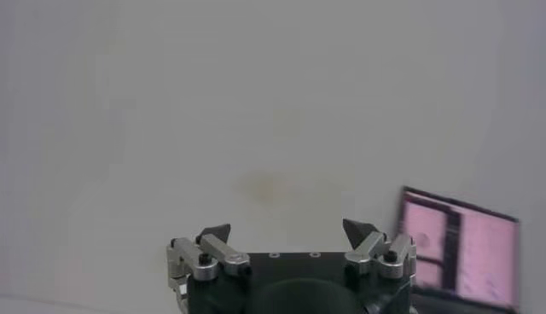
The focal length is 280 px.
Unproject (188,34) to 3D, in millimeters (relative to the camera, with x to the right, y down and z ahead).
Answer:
(-199, -291, 638)

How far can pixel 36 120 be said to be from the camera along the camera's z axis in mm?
575

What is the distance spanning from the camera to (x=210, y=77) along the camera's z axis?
63.6cm

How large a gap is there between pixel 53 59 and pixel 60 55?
1.7 centimetres

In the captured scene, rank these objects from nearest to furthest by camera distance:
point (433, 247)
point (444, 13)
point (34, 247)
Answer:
point (34, 247) → point (433, 247) → point (444, 13)

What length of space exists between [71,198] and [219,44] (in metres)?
0.459

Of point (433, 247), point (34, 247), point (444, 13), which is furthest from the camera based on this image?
point (444, 13)

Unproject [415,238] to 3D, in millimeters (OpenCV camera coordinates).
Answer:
(342, 185, 679)

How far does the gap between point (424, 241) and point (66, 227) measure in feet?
2.618

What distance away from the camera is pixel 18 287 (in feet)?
1.770

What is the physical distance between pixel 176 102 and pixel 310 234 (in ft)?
1.390

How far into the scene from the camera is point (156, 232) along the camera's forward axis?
23.33 inches

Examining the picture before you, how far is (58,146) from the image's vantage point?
0.581 meters

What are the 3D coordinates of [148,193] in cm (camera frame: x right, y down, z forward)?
(-26.8, 6.6, 59.5)

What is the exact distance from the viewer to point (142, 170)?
59.6 centimetres

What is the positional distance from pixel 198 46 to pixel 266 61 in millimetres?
159

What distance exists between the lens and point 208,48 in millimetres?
642

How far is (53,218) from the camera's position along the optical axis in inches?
22.12

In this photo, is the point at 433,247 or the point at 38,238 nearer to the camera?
the point at 38,238

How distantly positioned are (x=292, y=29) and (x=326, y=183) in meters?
0.382

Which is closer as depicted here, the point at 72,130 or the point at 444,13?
the point at 72,130

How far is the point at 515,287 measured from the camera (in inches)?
28.18
